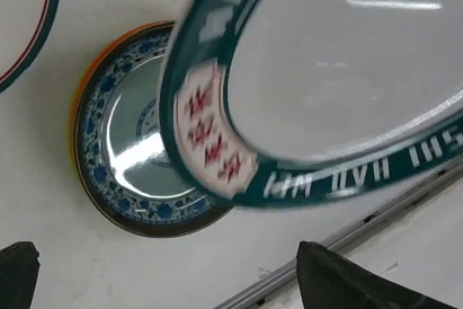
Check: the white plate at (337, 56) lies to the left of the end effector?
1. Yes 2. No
2
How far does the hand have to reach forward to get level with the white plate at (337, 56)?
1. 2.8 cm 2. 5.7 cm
2
